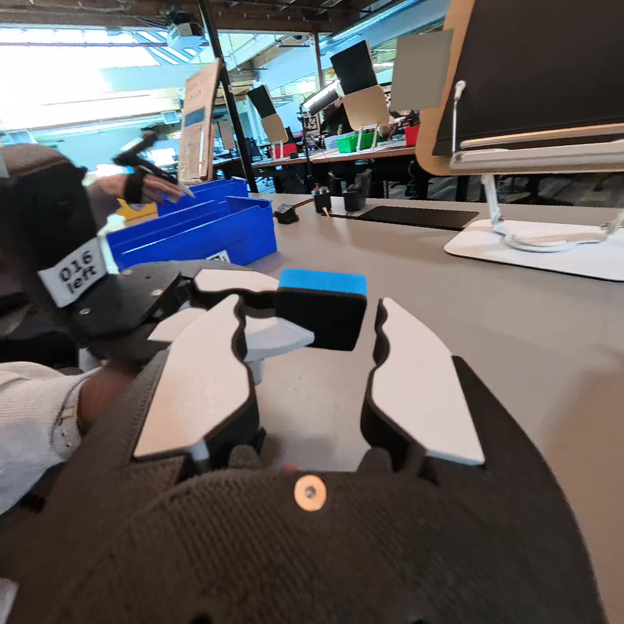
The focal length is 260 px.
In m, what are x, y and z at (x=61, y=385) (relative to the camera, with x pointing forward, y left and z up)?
(0.218, 0.208, -0.062)

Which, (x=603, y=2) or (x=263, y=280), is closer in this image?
(x=263, y=280)

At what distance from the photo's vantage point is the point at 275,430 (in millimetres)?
228

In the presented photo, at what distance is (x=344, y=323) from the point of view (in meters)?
0.145

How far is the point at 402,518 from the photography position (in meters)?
0.047

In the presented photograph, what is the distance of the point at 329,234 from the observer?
616 millimetres

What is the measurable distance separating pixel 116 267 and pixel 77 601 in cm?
67.4

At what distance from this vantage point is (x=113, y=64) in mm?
4698

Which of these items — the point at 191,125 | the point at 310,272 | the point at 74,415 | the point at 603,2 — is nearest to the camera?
the point at 310,272

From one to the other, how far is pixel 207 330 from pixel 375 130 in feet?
7.232

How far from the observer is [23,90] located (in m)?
4.203

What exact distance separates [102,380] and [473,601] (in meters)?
0.240

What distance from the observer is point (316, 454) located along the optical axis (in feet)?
0.673

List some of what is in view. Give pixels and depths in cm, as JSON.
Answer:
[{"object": "block", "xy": [320, 309], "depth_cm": 13.9}]

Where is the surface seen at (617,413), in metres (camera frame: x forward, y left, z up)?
(0.190, -0.221, -0.074)

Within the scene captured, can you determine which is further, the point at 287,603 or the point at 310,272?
the point at 310,272

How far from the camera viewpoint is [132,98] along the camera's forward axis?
16.230 feet

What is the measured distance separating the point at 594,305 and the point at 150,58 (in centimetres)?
744.9
